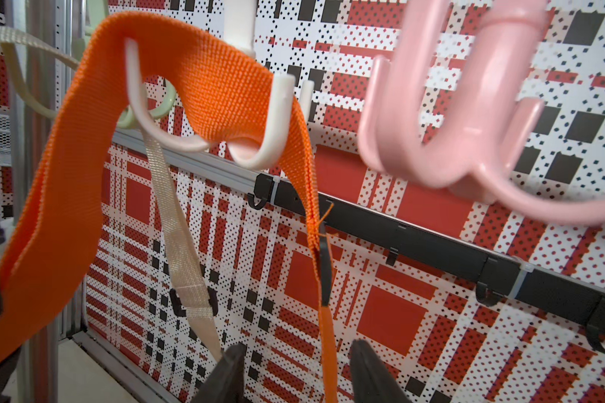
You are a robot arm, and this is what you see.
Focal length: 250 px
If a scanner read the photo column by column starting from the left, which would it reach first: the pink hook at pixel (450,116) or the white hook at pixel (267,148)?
The white hook.

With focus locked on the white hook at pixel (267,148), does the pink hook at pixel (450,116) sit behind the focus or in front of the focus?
In front of the focus.

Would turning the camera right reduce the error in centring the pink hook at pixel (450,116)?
Yes.

